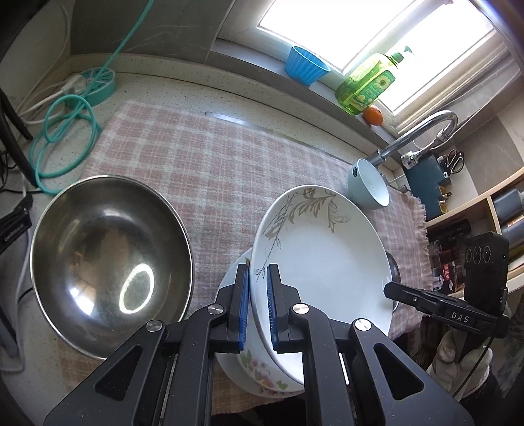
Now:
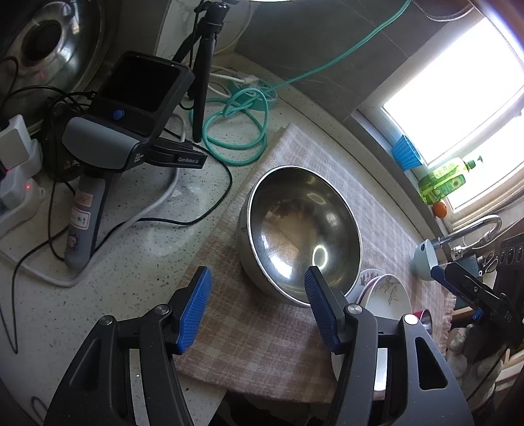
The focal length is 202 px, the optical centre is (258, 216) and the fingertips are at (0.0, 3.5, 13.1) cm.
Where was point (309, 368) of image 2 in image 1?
[222, 382]
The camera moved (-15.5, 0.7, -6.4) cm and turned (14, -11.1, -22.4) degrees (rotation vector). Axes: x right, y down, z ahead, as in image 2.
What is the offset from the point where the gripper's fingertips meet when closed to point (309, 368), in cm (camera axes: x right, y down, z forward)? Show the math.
In image 1: (222, 382)
Lens distortion: too large to triangulate
Depth by eye ≈ 19.5 cm
Right of the camera ≈ 6.5 cm
Down from the camera ≈ 19.2 cm
From the fingertips = (right, down, depth) - fingertips = (6.5, 19.2, 19.5) - (0.0, 3.5, 13.1) = (6.5, 15.7, 6.4) cm
Between the fingers? no
